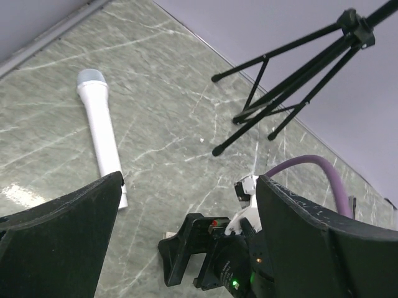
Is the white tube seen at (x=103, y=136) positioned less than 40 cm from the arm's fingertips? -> yes
